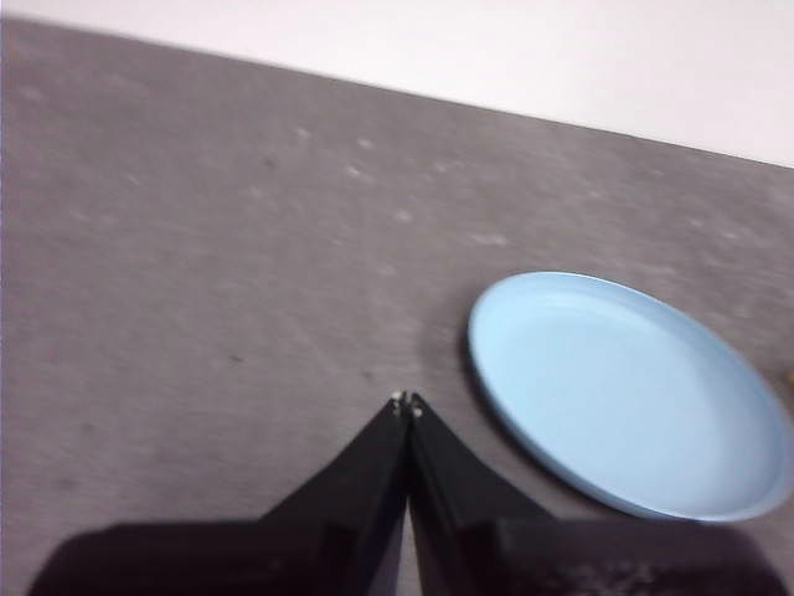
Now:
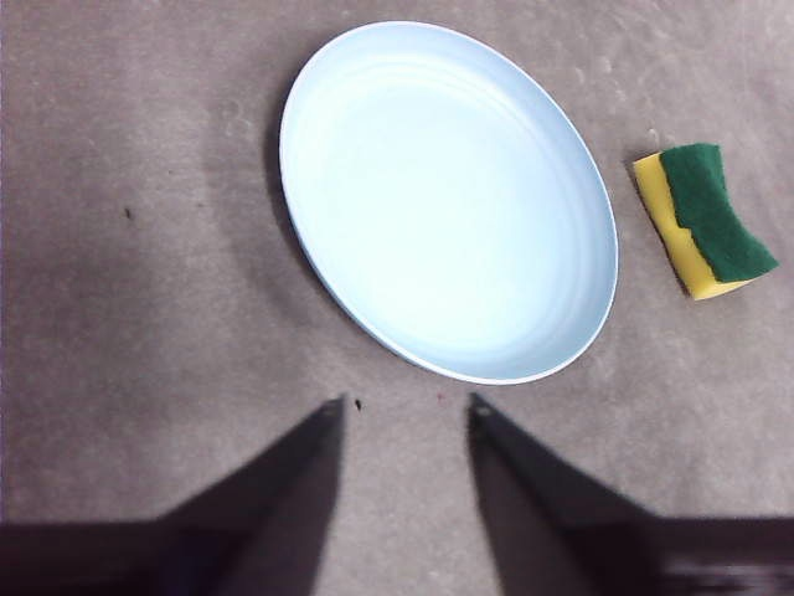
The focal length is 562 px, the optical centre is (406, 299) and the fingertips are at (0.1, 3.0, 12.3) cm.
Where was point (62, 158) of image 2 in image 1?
[330, 342]
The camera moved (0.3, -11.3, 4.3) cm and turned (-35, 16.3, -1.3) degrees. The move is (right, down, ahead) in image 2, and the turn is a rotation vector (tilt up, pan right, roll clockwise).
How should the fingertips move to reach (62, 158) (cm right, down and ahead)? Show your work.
Match in image 1: (330, 342)
Lens distortion: small
Without the rotation = (330, 342) rotated by (35, -16.3, 1.3) degrees = (124, -56)
Parallax in y = -56 - 158 = -214 px
Pixels from centre = -56 - 299 = -355 px
Depth = (focal length · move down - pixels from centre · move ahead) / parallax = (562 · (-11.3) - (-355) · 4.3) / (-214) = (-6350.6 - (-1526.5)) / (-214) = -4824.1 / (-214) = 22.5 cm
Right of the camera = (x - centre x) · depth / focal length = (62 - 406) · 22.5 / 562 = -13.8 cm
Down from the camera = (y - centre y) · depth / focal length = (158 - 299) · 22.5 / 562 = -5.6 cm
From the fingertips = (right, down, depth) - fingertips = (-13.8, -5.6, 22.5) - (0.1, 3.0, 12.3) = (-13.9, -8.6, 10.2) cm
Between the fingers? no
